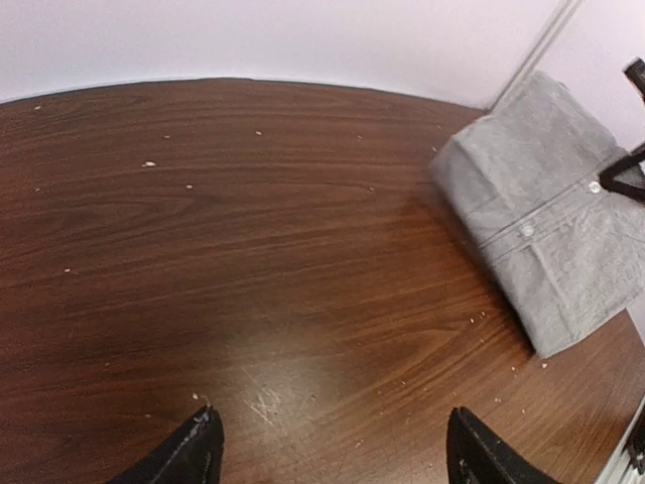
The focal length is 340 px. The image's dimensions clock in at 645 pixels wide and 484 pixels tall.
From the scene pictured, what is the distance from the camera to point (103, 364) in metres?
0.20

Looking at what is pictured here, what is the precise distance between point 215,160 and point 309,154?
115mm

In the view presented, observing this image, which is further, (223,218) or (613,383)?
(613,383)

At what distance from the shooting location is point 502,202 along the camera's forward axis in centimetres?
33.9

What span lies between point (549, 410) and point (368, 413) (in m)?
0.24

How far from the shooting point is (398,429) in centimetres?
25.3

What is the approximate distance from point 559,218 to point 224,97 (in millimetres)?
439

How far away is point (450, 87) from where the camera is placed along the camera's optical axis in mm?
651

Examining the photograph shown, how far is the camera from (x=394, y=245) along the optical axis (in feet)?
1.19

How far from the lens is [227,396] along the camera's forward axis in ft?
0.74

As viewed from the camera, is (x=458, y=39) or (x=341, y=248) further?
(x=458, y=39)

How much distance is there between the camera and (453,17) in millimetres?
497

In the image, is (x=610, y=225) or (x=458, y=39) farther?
(x=458, y=39)

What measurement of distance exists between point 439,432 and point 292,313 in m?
0.17

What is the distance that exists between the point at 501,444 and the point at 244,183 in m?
0.33

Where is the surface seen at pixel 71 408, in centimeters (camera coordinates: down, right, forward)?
(11.3, -18.7, 17.6)

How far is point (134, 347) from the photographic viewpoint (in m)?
0.22

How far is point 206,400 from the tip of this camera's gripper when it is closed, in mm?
165

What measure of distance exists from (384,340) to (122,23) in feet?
1.64

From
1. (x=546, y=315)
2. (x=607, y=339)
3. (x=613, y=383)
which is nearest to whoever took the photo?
(x=546, y=315)

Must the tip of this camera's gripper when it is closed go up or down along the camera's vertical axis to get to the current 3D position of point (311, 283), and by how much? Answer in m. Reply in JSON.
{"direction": "up", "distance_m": 0.025}

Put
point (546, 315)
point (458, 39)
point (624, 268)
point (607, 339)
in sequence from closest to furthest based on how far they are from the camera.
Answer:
point (624, 268)
point (546, 315)
point (607, 339)
point (458, 39)

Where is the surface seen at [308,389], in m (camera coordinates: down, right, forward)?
(0.107, -0.017, 0.249)

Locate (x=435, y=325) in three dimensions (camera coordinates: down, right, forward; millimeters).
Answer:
(73, 105, 323)

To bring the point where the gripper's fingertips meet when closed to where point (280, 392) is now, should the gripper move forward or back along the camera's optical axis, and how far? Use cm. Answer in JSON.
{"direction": "forward", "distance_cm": 14.8}

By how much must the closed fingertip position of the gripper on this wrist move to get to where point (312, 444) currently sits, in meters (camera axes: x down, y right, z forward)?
(0.090, -0.015, 0.133)

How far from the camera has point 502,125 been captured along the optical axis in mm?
324
